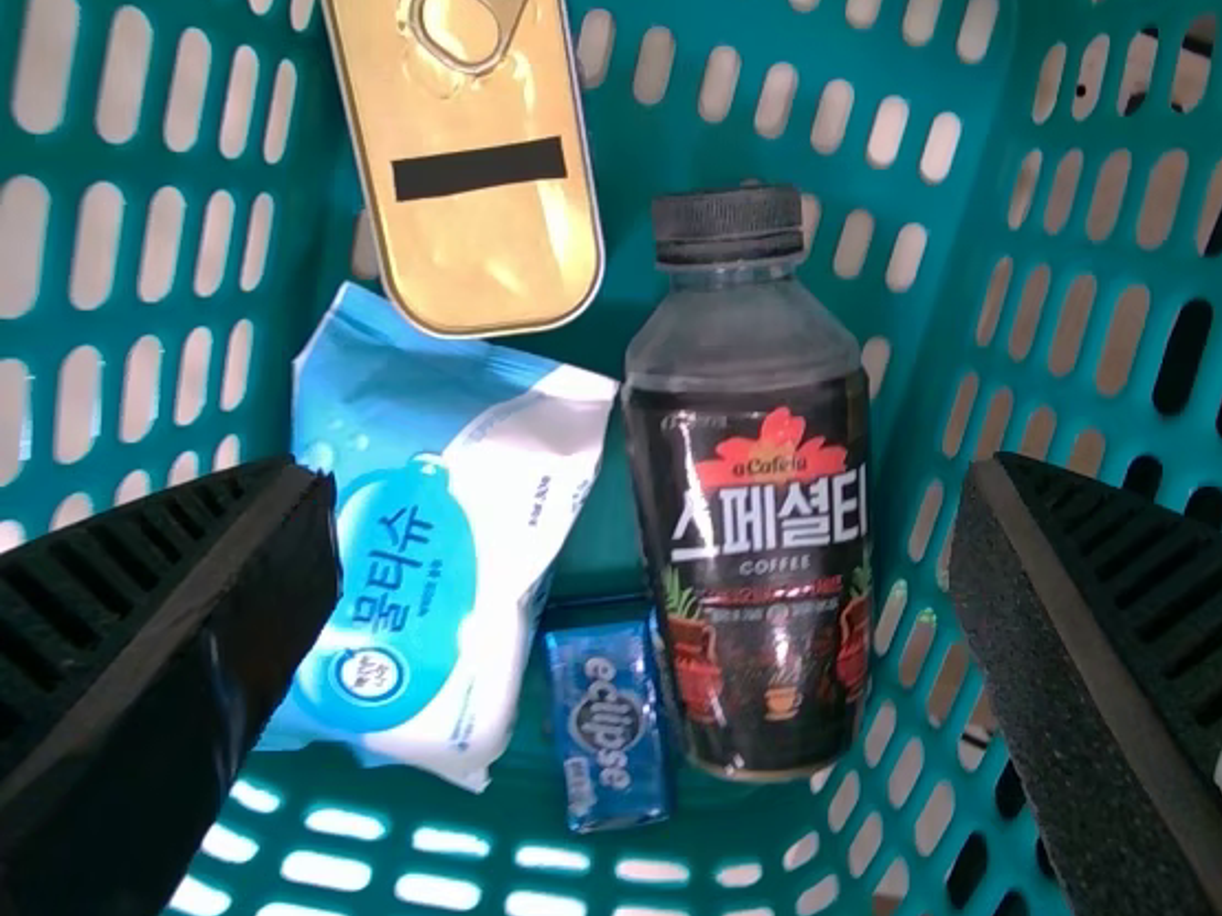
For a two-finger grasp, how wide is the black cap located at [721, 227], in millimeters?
Best guess: 18 mm.
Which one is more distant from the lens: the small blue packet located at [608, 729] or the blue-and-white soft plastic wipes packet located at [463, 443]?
The small blue packet.
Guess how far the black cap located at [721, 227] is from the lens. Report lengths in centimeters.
The black cap located at [721, 227] sits about 21.5 cm away.
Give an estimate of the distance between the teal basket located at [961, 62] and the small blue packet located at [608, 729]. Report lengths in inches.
My estimate is 9.4 in.
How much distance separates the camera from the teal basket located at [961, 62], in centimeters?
Roughly 26.2 cm.
